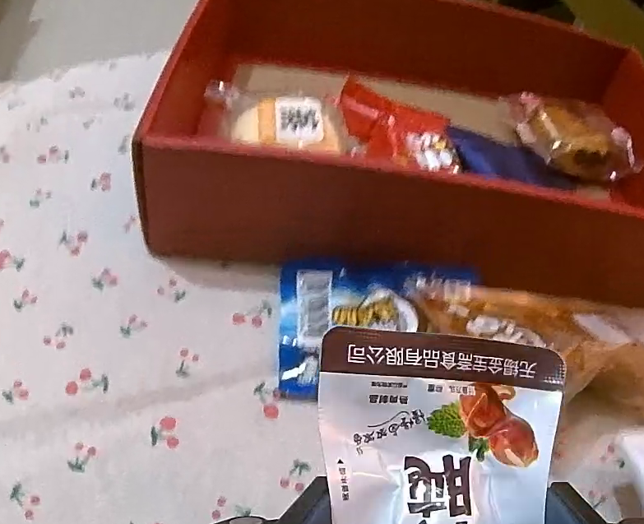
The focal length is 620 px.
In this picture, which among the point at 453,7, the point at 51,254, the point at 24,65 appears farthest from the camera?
the point at 24,65

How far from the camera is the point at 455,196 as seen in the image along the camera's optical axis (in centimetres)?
25.2

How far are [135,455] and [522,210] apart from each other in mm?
189

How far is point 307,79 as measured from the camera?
396 millimetres

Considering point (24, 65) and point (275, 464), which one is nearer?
point (275, 464)

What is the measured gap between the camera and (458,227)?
0.872 ft

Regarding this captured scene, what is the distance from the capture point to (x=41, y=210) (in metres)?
0.298

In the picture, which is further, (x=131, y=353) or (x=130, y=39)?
(x=130, y=39)

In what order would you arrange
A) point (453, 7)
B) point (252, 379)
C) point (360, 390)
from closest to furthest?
point (360, 390), point (252, 379), point (453, 7)

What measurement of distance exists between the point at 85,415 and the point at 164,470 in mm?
41

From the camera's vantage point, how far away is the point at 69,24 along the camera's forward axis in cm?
98.4

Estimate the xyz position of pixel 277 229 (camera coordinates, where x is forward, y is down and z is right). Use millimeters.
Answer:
(273, -14, -20)

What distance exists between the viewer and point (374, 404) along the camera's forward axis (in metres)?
0.148

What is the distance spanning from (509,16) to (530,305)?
205 millimetres

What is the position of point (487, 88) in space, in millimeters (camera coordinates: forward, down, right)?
(412, -125, 111)

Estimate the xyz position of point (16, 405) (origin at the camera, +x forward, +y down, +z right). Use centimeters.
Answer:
(22.9, 5.3, -13.0)

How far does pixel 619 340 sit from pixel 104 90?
333 mm

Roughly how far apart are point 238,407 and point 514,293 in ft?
0.467

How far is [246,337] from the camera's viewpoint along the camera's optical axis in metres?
0.263

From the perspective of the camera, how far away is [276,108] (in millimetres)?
298

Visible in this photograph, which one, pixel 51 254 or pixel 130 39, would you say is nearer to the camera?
pixel 51 254

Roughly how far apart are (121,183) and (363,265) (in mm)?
139

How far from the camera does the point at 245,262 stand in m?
0.291
